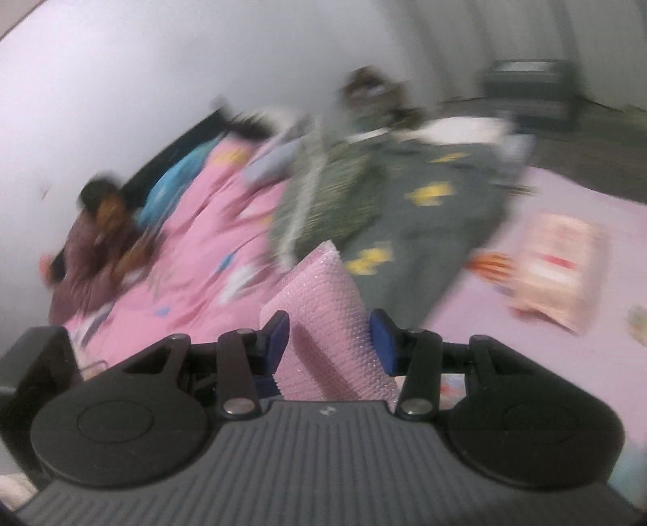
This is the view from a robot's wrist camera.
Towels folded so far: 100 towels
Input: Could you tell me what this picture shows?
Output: A gripper holds a piece of pink textured material in a blurry room where a person sits beside a bed or mat covered with colourful bedding and cloths.
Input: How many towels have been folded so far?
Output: 100 towels
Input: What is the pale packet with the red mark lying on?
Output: It is lying on a pale pinkish-lilac sheet.
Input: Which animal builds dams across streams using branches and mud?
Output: Beavers build dams from branches and mud.
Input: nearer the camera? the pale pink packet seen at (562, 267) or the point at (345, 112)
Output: the pale pink packet seen at (562, 267)
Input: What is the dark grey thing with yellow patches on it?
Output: It looks like a dark grey cloth or blanket with a yellow pattern.
